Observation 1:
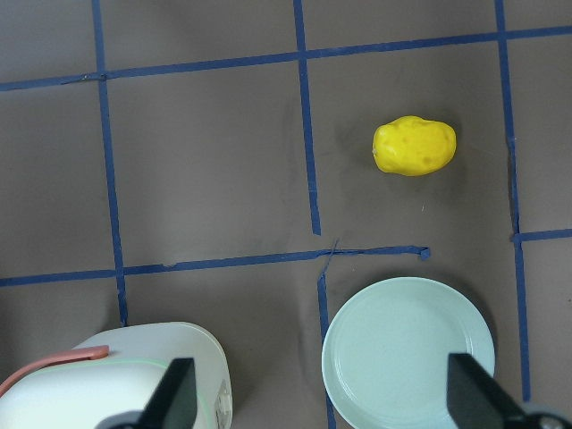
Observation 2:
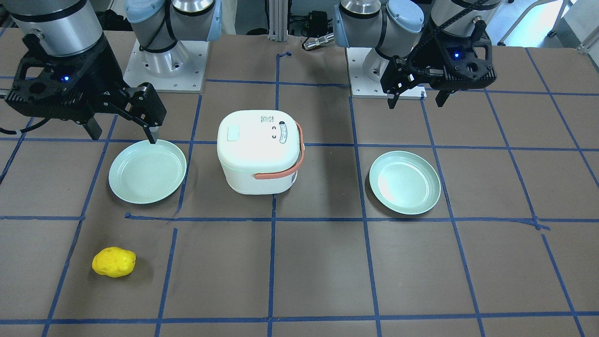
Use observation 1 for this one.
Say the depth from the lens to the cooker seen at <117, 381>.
330 mm.
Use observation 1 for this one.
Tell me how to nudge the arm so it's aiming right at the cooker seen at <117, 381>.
Left 149 mm, down 90 mm.
